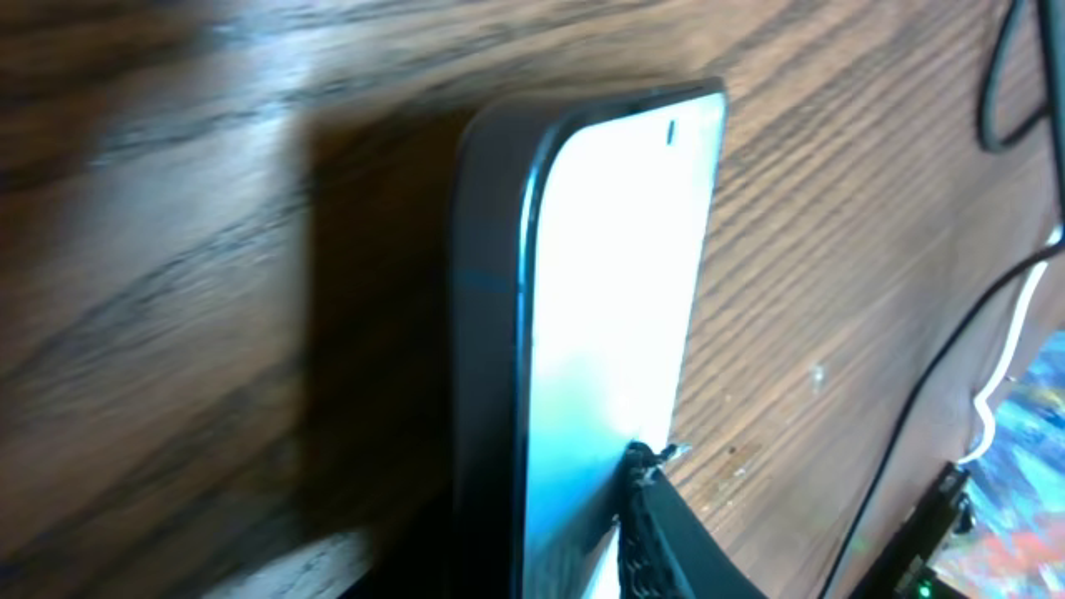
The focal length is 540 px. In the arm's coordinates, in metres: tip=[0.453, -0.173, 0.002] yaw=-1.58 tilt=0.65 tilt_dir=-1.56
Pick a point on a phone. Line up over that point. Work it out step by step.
Phone: pixel (589, 168)
Where the gripper would land: (528, 491)
Error right in the image ~ -0.003 m
Error up in the image ~ 0.060 m
Image right, in the arm's axes = (cos(yaw), sin(yaw)) = (cos(-1.58), sin(-1.58)) = (-0.009, -1.000)
Image up, in the arm's axes = (-sin(yaw), cos(yaw)) = (1.000, -0.009)
Move = error right * image right + error up * image up = -0.003 * (-0.009, -1.000) + 0.060 * (1.000, -0.009) = (0.060, 0.002) m
Target = tip + move = (0.453, -0.173) + (0.060, 0.002) = (0.513, -0.171) m
Length of the move = sqrt(0.060**2 + 0.002**2) = 0.060 m
Lined up already (within 0.02 m)? 0.060 >= 0.02, so no
